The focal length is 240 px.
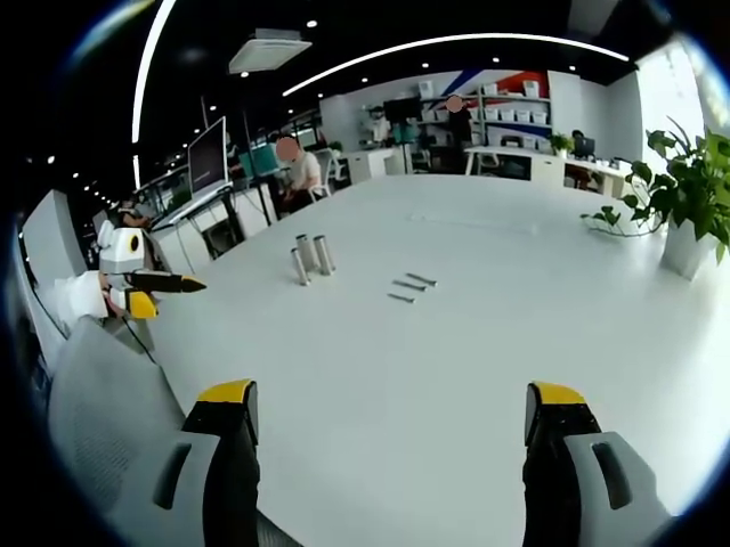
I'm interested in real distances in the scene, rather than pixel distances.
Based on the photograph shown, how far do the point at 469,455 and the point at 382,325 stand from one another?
0.174 m

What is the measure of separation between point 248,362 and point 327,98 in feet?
21.014

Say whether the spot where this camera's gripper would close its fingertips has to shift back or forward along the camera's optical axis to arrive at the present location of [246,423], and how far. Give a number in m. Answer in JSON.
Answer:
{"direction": "back", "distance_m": 0.068}

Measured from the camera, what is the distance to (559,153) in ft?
6.955

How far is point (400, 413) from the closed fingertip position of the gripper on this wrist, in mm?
79

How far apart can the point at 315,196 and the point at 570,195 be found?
7.210ft

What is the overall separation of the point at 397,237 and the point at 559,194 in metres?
0.685

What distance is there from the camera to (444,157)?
3913 mm

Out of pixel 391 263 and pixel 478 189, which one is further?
pixel 478 189

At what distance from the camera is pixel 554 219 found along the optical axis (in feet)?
1.557

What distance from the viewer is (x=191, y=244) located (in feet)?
5.009

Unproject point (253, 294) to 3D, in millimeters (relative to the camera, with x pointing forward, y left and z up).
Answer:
(380, 216, -27)

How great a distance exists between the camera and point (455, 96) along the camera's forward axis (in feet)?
12.316

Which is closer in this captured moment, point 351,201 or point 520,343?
point 520,343

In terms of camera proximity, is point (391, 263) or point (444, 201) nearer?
point (391, 263)

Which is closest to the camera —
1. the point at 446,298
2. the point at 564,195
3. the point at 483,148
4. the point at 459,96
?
the point at 446,298

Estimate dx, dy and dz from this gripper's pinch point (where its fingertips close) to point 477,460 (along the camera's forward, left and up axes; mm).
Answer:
(7, -70, -75)

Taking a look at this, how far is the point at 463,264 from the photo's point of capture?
14.26 inches

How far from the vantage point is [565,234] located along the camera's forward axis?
1.329 ft

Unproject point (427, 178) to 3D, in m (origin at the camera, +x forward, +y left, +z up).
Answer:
(0.992, -0.214, 0.445)

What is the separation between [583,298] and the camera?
0.247 meters

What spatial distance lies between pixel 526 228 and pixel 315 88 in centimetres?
600.9

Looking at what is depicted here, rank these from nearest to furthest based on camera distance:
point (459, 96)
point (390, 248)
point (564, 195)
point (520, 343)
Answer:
1. point (520, 343)
2. point (390, 248)
3. point (564, 195)
4. point (459, 96)

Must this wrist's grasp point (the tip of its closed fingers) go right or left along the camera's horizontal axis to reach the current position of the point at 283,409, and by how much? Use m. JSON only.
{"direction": "left", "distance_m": 0.095}

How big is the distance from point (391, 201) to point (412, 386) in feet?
2.039

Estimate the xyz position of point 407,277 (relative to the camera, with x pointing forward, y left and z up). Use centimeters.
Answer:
(35.5, -4.3, 0.2)

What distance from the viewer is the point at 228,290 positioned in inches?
16.06
